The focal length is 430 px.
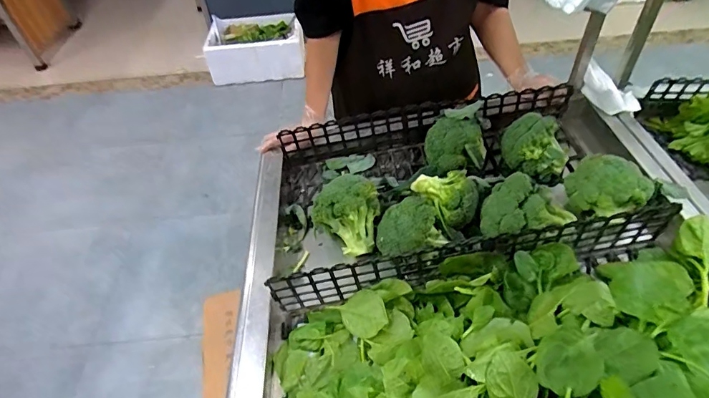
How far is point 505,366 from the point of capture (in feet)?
1.837

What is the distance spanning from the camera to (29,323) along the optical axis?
5.921 feet

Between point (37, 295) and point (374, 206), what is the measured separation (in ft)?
5.911

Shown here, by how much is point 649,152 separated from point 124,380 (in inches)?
65.71

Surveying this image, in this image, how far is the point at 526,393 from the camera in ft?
1.805

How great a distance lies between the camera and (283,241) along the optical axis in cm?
89.1

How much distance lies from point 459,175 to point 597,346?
1.208 feet

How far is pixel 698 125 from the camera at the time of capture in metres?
0.898

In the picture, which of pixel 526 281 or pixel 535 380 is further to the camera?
pixel 526 281

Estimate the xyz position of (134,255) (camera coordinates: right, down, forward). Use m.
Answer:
(-0.950, 0.242, 1.836)

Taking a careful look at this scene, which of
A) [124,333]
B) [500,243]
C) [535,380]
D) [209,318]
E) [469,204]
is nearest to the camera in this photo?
[535,380]

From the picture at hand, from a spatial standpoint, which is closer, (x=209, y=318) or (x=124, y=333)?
(x=209, y=318)

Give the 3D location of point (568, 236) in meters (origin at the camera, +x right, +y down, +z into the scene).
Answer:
(0.356, 0.063, 0.709)

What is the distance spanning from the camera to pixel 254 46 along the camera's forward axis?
2488mm

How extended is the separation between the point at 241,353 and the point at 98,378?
1.139 m

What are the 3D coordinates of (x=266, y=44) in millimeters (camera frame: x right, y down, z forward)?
(-507, -897, 2462)

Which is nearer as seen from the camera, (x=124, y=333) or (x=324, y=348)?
(x=324, y=348)

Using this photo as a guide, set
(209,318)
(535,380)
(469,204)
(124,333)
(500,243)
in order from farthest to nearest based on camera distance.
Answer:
(124,333)
(209,318)
(469,204)
(500,243)
(535,380)

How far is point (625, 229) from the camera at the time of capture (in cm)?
72.9

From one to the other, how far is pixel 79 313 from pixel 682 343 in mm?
1999

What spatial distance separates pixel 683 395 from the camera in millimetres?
494

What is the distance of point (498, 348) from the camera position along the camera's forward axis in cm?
57.4

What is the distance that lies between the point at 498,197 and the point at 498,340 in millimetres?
272
